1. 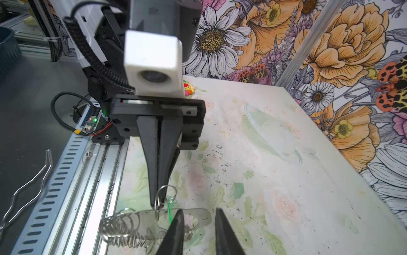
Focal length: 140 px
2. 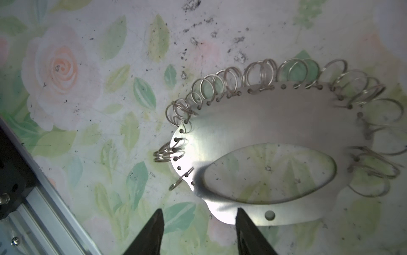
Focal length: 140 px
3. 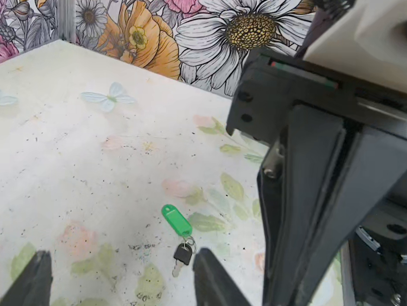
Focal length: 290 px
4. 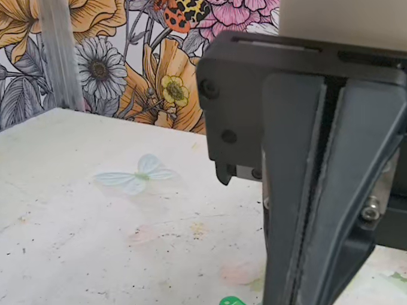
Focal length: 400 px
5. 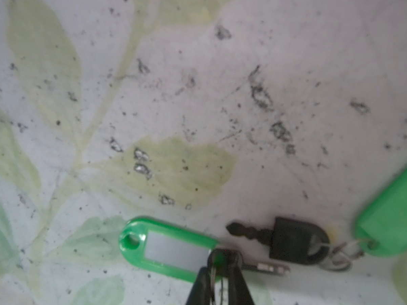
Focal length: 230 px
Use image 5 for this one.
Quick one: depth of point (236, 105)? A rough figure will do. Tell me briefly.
8 cm or so.
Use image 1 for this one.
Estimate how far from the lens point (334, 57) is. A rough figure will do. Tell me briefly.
Approximately 58 cm.
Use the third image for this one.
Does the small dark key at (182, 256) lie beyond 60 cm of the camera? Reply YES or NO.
NO
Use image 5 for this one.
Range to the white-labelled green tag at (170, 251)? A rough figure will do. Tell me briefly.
That's 10 cm.
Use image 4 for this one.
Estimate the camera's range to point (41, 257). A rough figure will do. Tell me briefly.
About 48 cm from the camera.
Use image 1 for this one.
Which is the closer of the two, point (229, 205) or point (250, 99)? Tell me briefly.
Pretty sure it's point (229, 205).
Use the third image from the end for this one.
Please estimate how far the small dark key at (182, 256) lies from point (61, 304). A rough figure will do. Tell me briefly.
14 cm or so.
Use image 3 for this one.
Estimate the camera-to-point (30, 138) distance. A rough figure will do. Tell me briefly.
44 cm.
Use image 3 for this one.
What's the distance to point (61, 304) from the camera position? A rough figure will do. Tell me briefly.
It's about 29 cm away.
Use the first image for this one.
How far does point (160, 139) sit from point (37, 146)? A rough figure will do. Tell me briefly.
Around 36 cm.
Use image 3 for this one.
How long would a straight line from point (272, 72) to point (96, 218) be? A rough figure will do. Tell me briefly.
Roughly 30 cm in a straight line.
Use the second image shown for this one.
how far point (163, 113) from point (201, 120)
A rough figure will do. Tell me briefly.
I'd say 4 cm.
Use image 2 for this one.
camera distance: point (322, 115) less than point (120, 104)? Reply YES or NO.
YES
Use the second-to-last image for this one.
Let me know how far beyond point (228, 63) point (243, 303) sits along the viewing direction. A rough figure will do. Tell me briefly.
About 26 cm further away.
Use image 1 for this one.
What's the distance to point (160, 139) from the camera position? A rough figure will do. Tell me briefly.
It's 14 cm away.
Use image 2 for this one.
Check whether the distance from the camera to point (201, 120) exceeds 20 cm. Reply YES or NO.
NO
